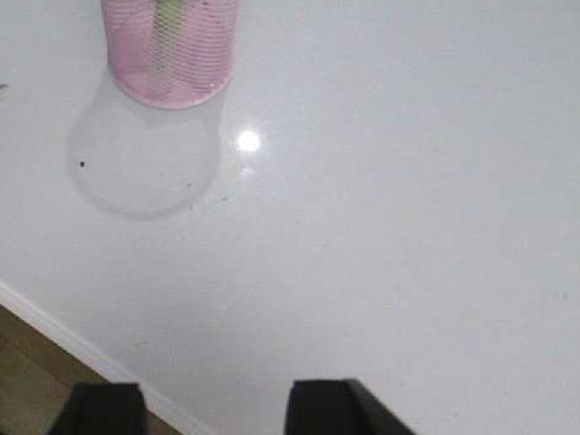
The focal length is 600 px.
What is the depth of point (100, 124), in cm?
37.4
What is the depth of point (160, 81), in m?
0.355
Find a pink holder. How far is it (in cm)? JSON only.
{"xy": [171, 34], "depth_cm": 31.8}
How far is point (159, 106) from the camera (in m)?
0.376
